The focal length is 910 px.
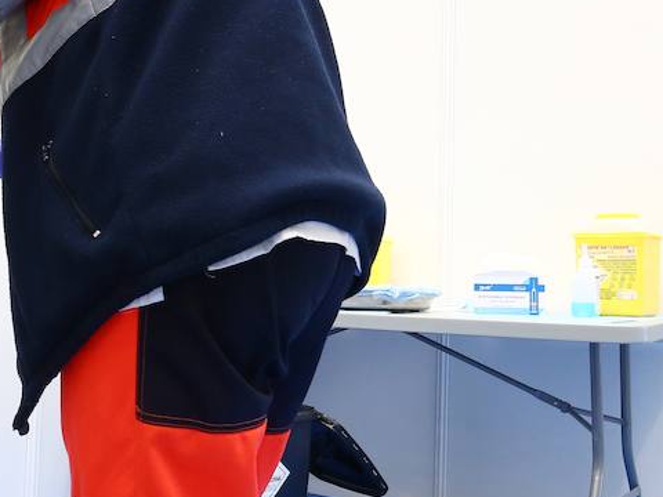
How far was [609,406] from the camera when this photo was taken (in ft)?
9.08

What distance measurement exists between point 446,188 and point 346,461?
1099 mm

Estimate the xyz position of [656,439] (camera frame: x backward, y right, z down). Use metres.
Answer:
(-2.70, 0.92, 0.55)

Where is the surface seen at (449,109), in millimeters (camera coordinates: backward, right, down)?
(-3066, 384, -462)

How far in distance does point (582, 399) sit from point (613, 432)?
0.13 m

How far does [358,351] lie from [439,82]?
969 millimetres

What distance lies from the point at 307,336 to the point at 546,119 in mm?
2160

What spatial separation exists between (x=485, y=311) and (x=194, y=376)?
6.56 ft

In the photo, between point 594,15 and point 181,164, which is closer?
point 181,164

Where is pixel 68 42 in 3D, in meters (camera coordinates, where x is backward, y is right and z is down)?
(-0.79, -0.23, -0.18)

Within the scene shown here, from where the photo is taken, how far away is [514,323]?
2.26m

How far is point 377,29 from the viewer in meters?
3.25

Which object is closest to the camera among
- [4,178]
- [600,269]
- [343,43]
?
[4,178]

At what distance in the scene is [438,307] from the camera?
280 centimetres

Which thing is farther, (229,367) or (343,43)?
(343,43)

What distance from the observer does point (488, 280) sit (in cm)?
272

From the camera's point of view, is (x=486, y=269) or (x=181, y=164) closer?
(x=181, y=164)

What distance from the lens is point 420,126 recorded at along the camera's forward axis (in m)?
3.13

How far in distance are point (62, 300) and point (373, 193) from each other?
0.30m

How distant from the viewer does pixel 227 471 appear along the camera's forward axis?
769 mm

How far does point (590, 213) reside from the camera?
280 centimetres

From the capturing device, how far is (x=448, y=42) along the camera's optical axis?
3.08 metres

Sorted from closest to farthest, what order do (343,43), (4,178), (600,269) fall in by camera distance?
(4,178)
(600,269)
(343,43)
